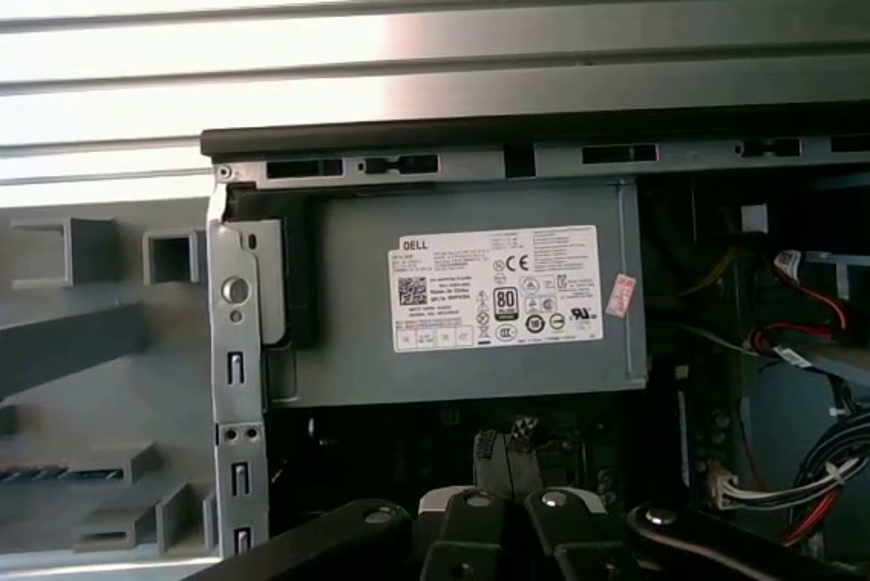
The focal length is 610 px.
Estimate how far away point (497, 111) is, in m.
0.384
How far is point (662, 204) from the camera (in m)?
0.377
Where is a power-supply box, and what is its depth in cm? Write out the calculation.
Location: (469, 299)
Edges: (286, 298), (638, 284)
Apparent size = √((638 - 286)² + (298 - 284)²) = 352 px
True size ≈ 12.7 cm
Depth = focal length · true size / apparent size = 610 · 12.7 / 352 = 22.0 cm
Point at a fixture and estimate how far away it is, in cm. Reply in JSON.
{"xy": [69, 351], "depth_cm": 30.0}
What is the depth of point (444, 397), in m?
0.222
